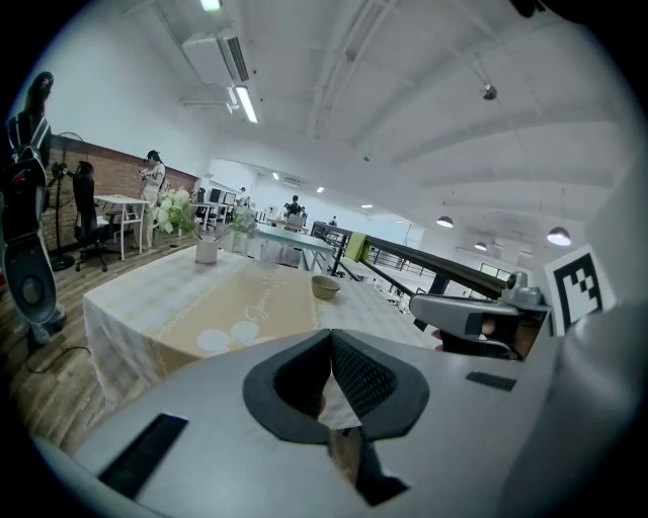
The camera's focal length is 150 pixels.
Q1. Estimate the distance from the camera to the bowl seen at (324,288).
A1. Roughly 52 cm

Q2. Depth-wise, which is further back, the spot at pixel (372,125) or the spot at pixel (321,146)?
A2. The spot at pixel (321,146)

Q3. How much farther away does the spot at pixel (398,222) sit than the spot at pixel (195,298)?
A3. Roughly 497 cm

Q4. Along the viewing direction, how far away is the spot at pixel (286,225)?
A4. Roughly 375 cm

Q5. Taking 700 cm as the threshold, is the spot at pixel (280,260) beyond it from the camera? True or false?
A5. False

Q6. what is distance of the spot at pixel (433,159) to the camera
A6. Roughly 301 cm

